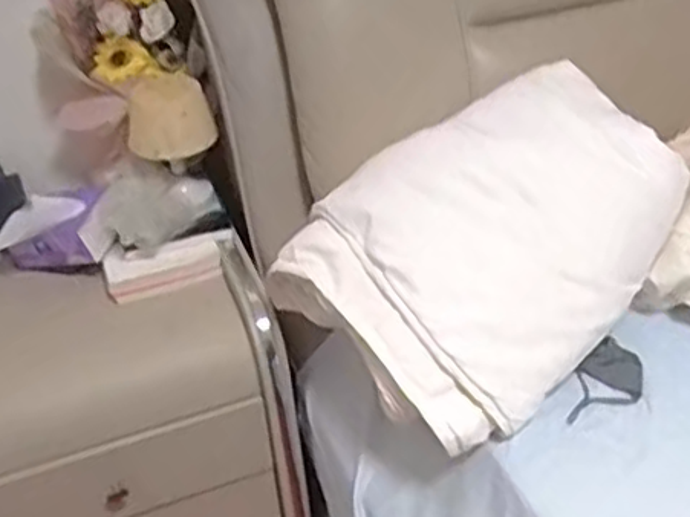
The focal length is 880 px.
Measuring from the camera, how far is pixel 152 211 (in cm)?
109.1

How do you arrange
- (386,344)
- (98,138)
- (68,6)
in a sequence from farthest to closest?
(98,138) → (68,6) → (386,344)

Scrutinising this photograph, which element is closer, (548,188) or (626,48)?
(548,188)

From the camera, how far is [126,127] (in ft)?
3.70

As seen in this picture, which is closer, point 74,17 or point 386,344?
point 386,344

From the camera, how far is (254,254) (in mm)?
1125

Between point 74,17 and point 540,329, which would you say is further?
point 74,17

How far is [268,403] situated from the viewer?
42.20 inches

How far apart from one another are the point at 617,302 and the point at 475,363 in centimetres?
16.9

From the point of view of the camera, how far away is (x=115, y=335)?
3.620 feet

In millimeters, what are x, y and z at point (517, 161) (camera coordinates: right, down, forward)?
(176, -99, 901)

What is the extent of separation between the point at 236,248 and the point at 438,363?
36.3cm

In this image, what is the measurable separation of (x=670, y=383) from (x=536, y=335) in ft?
0.51

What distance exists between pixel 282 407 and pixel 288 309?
151 millimetres

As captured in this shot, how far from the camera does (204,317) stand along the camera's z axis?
108.4 centimetres

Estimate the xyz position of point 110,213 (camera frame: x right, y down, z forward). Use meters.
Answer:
(-0.285, -0.055, 1.065)

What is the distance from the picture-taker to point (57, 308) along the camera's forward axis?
1.12 meters

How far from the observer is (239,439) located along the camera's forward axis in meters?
1.08

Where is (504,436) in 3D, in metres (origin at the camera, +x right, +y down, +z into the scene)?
(0.155, 0.174, 0.864)

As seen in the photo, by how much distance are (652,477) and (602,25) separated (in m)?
0.61

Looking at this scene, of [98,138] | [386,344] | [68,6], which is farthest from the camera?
[98,138]

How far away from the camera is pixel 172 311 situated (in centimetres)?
110.4

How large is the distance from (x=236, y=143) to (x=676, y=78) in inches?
23.82
